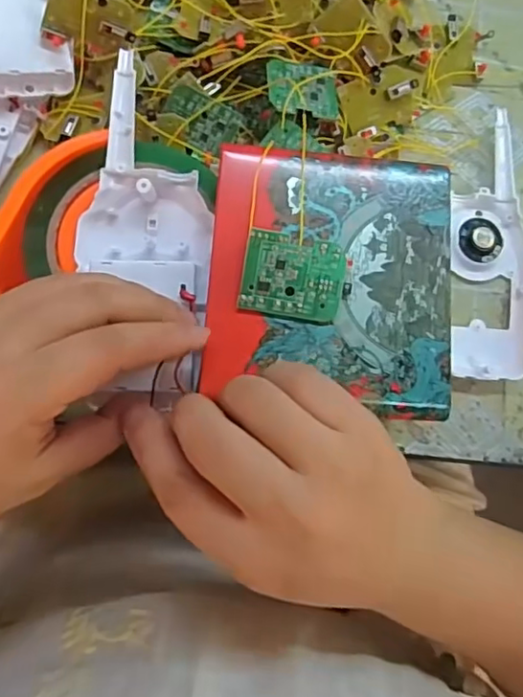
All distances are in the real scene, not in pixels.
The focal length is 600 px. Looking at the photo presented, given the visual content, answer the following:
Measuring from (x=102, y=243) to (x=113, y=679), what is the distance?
0.185m

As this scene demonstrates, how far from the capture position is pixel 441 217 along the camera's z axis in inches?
10.49

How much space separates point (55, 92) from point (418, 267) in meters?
0.226

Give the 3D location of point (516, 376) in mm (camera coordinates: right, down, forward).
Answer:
(147, 14, 341)

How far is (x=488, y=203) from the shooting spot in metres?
0.358

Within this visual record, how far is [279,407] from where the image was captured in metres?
0.213

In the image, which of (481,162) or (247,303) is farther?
(481,162)

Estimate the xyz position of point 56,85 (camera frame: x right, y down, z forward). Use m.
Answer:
(-0.115, -0.150, 0.331)

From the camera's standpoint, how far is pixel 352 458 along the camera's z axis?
0.703 feet

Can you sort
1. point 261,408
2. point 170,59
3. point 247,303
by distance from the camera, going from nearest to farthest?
1. point 261,408
2. point 247,303
3. point 170,59

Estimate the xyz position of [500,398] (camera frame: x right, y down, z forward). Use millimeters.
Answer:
(142, 27, 354)

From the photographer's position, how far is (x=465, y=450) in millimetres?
350

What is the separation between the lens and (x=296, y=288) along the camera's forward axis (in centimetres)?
25.2

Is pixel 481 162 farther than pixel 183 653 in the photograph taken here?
Yes

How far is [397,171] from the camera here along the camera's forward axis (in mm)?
267

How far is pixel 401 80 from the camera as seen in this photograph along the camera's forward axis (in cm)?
33.8

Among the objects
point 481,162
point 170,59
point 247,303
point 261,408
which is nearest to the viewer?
point 261,408

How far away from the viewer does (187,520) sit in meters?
0.221

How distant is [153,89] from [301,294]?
170 mm

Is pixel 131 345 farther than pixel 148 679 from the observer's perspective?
No

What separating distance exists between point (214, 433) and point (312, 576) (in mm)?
58

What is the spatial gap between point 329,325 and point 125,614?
0.167 metres

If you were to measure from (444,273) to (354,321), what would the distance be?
4.7 centimetres
